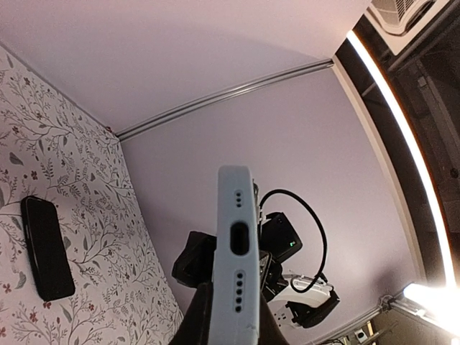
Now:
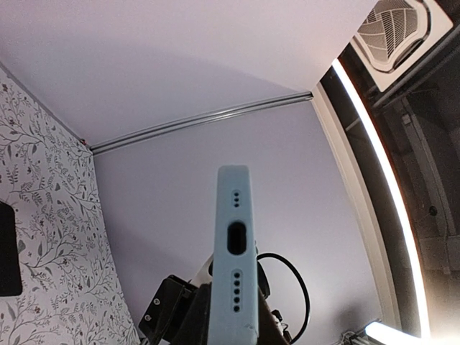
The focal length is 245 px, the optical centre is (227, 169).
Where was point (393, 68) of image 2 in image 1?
[405, 31]
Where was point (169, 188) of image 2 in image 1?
[202, 166]
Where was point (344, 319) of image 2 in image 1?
[381, 283]
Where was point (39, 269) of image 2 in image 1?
[87, 263]
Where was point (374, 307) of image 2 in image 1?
[408, 270]
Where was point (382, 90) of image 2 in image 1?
[395, 53]
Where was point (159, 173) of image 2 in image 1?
[190, 152]
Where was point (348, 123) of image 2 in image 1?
[364, 89]
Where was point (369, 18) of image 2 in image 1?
out of view
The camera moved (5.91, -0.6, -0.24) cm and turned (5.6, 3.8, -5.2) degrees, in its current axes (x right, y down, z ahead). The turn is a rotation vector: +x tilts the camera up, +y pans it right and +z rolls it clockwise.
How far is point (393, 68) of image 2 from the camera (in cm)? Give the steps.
Same point in image 1: (405, 31)
Lens distortion: too large to triangulate
Depth ≈ 157.5 cm
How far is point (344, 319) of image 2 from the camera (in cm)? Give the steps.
Same point in image 1: (381, 283)
Lens distortion: too large to triangulate
Depth ≈ 77.0 cm
